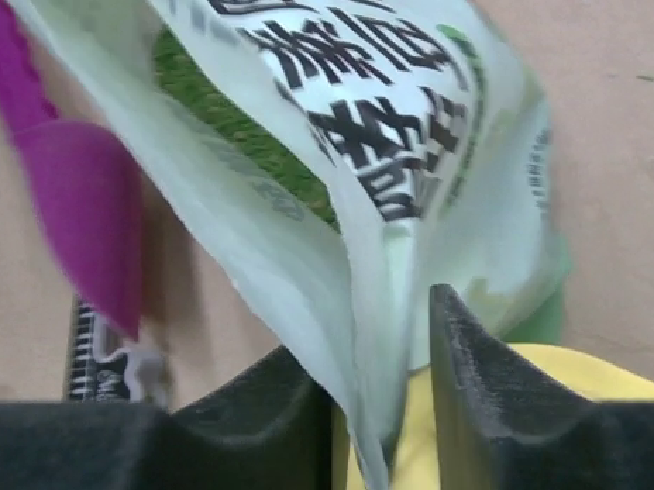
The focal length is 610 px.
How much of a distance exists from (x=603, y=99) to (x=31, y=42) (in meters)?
0.33

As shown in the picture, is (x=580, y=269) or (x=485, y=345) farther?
(x=580, y=269)

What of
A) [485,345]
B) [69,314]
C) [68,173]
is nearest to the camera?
[485,345]

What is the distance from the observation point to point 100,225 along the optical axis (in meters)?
0.27

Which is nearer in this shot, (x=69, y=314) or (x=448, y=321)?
(x=448, y=321)

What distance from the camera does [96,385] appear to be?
28.7 cm

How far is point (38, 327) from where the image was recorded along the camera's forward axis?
1.034ft

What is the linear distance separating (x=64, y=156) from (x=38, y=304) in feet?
0.27

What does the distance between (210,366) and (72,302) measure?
7.8 centimetres

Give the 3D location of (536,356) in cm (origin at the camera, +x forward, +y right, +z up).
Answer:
(19.7, 6.9, -3.7)

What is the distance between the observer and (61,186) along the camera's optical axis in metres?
0.27

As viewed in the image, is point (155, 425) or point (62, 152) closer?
point (155, 425)

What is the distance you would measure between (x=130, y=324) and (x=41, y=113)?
0.408ft

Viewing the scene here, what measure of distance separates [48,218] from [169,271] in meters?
0.07

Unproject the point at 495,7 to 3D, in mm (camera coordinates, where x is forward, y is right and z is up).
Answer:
(340, 97, 137)

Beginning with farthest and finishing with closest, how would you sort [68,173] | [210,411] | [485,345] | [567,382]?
[68,173], [567,382], [485,345], [210,411]

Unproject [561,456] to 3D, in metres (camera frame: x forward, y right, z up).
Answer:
(0.042, 0.017, -0.015)

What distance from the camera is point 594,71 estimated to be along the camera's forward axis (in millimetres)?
319

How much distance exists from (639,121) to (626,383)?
0.17 meters

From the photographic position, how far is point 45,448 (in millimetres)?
35

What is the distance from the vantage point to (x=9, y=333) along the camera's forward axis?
12.43 inches

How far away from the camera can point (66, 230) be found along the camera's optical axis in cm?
26.2

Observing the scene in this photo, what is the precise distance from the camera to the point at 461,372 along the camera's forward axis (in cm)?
9.0
